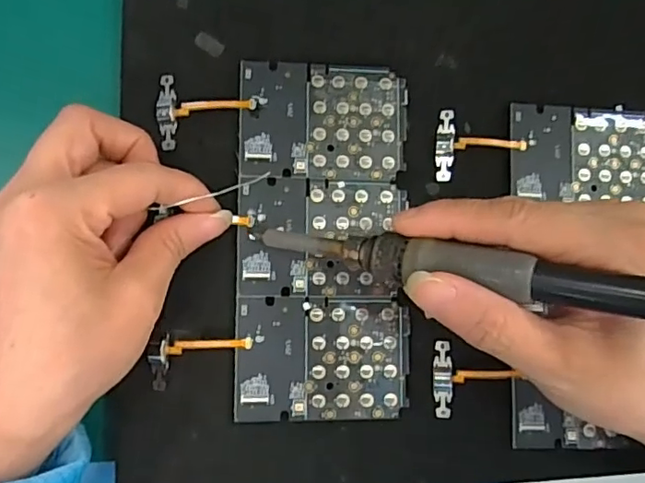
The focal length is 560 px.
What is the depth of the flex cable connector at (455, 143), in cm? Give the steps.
Edge pixels: (434, 145), (529, 145)
Real span: about 4.7 cm
Apparent span = 529 - 434 = 95 px
Distance from the camera = focal length * real span / apparent span = 560 * 4.7 / 95 = 27.7 cm
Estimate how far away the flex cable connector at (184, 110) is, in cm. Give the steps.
Edge pixels: (154, 106), (257, 106)
Real span: about 4.8 cm
Apparent span = 257 - 154 = 103 px
Distance from the camera = focal length * real span / apparent span = 560 * 4.8 / 103 = 26.1 cm
